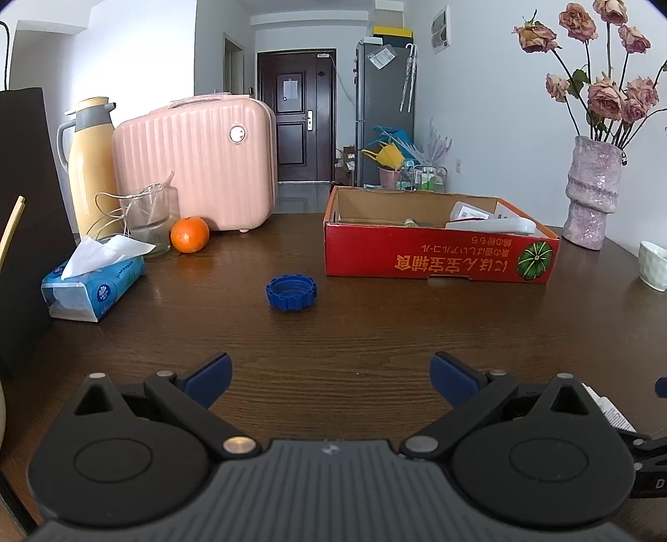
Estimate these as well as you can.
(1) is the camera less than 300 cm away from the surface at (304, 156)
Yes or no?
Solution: No.
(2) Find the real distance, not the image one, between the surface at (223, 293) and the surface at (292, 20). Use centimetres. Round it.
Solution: 457 cm.
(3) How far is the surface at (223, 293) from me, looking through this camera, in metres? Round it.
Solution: 0.35 m.
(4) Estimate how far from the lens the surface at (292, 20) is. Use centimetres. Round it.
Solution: 318 cm.
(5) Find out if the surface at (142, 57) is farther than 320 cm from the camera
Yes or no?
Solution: No.
